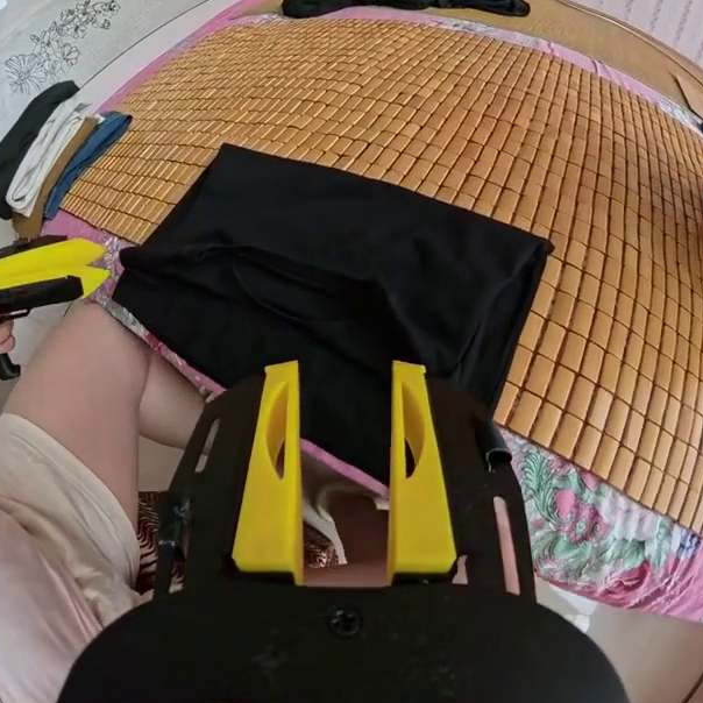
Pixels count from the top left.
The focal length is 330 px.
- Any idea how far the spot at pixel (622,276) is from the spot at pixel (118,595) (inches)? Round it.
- 26 inches
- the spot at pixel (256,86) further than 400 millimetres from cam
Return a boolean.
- true
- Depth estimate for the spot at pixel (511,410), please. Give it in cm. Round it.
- 30 centimetres
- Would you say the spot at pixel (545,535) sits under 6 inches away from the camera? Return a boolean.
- false
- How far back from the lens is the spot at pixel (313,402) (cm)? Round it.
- 33 centimetres
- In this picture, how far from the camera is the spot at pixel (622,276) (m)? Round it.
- 0.32 metres
